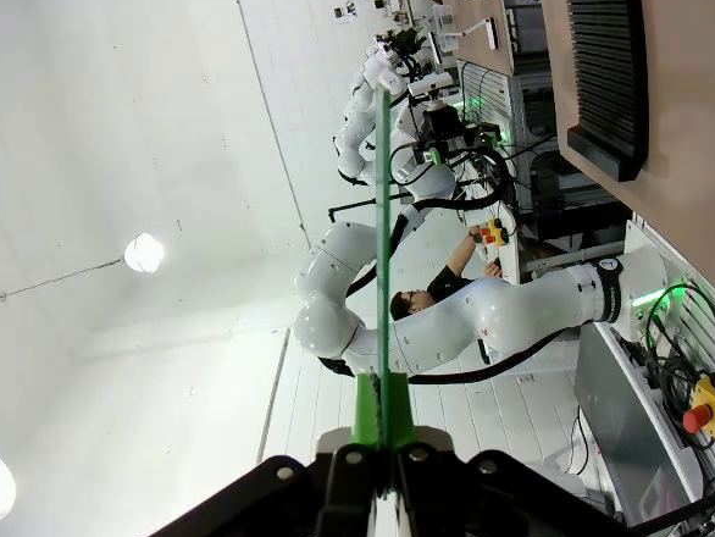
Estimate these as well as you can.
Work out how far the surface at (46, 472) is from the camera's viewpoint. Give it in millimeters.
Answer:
2876 mm
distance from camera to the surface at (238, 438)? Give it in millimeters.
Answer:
3069 mm
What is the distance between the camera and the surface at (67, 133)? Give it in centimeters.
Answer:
443.8 cm
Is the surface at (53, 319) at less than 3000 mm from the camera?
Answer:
no
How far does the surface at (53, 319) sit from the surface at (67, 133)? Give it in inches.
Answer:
89.6 in
